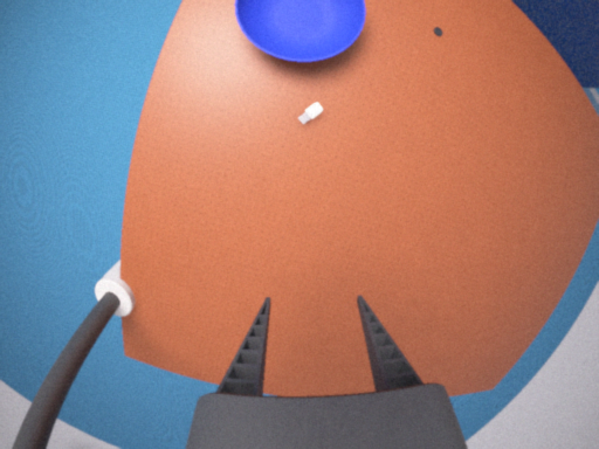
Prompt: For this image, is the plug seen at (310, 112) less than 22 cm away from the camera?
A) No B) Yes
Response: A

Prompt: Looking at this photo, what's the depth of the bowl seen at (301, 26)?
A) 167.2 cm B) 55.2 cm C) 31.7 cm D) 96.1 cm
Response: C

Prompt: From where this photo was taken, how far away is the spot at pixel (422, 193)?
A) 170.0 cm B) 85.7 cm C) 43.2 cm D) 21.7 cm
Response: C

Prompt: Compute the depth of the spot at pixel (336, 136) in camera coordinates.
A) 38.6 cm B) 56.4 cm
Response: A

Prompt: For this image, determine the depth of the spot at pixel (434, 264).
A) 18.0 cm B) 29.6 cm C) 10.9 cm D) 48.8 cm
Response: D

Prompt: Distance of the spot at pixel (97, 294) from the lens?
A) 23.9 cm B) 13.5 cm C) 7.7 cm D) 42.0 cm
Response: D

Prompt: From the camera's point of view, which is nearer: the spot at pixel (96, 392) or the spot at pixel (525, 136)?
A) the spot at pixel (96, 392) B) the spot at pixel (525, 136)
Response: B

